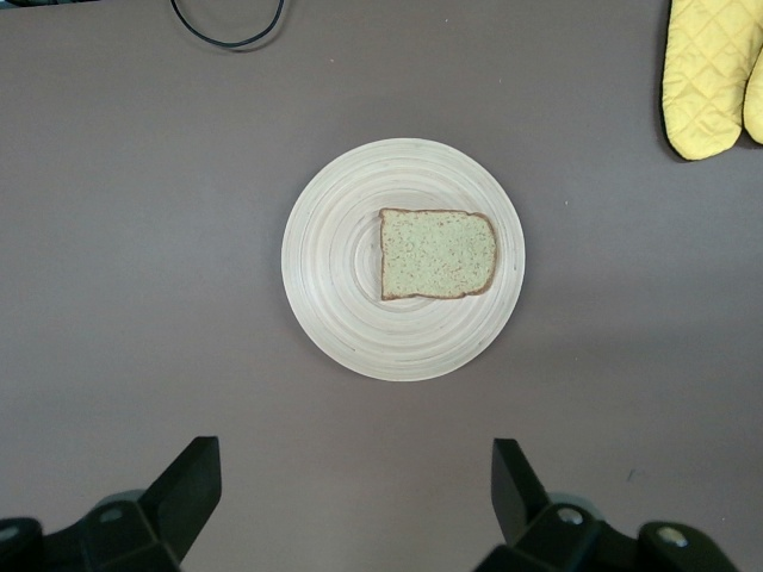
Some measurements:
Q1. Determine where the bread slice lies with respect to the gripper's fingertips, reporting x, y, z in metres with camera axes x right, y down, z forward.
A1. (0.076, -0.110, 0.414)

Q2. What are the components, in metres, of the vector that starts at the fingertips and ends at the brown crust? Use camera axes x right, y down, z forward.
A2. (0.139, -0.072, 0.407)

